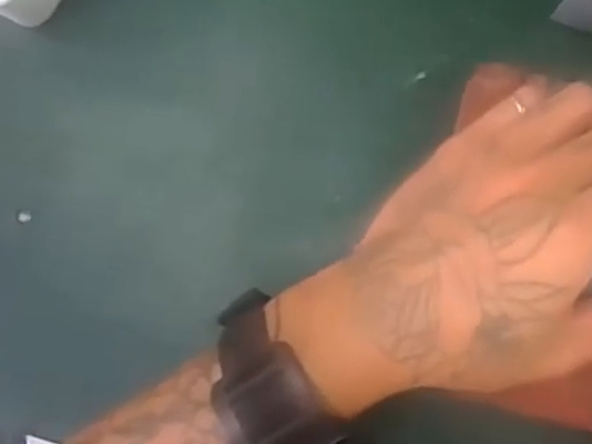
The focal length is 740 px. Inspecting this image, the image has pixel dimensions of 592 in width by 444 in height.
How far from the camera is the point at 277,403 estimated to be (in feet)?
0.910

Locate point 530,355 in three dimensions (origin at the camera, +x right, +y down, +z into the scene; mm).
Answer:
(86, 48, 265)

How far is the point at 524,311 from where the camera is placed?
256mm

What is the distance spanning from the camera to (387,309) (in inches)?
10.94

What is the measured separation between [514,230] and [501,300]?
0.025 metres

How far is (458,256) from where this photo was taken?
26.2cm

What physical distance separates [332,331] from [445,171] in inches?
2.97

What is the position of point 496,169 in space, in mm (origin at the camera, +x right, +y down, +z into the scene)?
(76, -20, 272)

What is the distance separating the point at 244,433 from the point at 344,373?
4.1 cm

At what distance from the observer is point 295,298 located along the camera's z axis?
30.2cm

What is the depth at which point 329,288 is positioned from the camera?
29.7 cm

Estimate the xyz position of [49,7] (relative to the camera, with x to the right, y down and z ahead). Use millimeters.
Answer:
(-120, -107, 374)

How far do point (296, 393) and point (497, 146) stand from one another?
0.389 ft

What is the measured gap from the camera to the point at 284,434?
0.918ft

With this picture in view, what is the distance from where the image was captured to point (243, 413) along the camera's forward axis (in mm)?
280

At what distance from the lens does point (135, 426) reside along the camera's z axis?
29.7 cm
